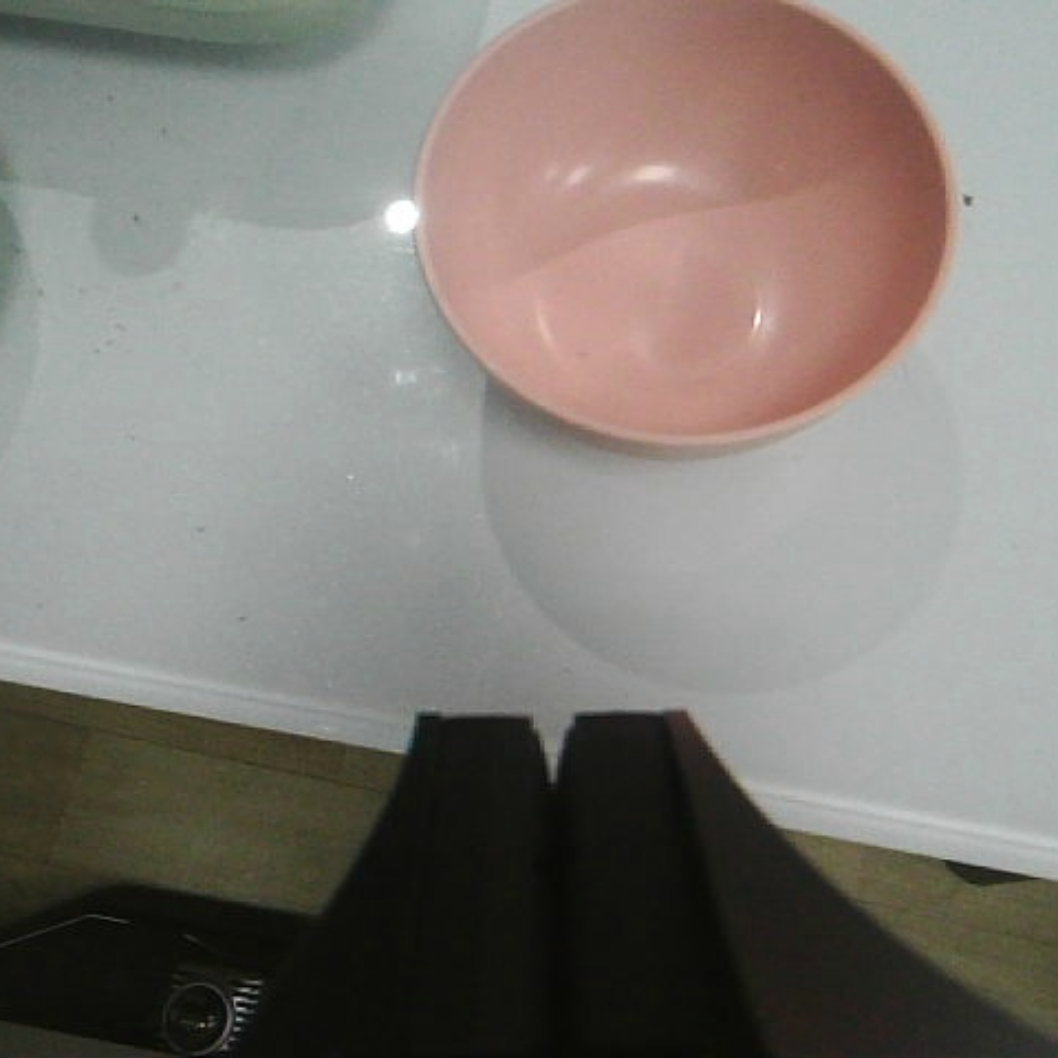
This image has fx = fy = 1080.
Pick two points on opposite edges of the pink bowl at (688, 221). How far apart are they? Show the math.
True span ≈ 13.3 cm
Edges: (419, 223), (953, 223)
Apparent span = 953 - 419 = 534 px
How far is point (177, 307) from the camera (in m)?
0.336
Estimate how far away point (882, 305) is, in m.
0.285
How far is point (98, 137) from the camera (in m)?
0.356
